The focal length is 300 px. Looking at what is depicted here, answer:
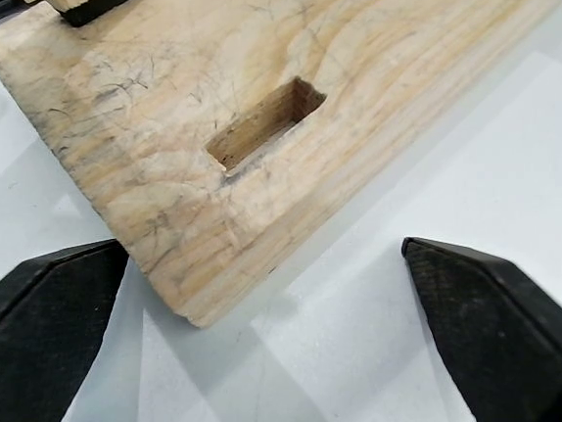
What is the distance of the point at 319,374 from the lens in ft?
0.280

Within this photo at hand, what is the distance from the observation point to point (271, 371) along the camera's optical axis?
0.282 feet

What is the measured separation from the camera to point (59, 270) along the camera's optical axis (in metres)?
0.065

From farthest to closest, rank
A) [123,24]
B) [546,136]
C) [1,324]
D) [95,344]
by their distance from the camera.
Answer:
[546,136] → [123,24] → [95,344] → [1,324]

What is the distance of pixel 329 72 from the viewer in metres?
0.086

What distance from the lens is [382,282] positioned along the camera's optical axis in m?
0.097

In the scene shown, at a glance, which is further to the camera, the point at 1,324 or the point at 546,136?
the point at 546,136

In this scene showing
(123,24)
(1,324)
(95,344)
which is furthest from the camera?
(123,24)

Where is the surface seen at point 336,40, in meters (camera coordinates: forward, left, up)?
(0.091, -0.016, 0.049)

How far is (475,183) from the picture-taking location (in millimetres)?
112

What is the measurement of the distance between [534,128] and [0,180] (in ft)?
0.712

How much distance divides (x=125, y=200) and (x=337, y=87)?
0.063m

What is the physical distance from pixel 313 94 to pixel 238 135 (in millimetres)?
24

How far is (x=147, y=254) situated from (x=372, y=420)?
75mm

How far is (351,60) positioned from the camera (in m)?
0.088

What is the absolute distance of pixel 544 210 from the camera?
106 millimetres

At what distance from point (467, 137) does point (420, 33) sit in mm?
49

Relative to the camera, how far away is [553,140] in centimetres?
11.8

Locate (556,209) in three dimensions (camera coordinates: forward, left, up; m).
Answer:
(0.106, -0.095, 0.001)

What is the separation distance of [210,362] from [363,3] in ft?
0.392

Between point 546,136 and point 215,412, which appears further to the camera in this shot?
point 546,136

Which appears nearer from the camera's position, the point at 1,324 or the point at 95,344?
the point at 1,324

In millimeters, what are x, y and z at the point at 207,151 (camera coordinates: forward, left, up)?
(77, 19, 15)
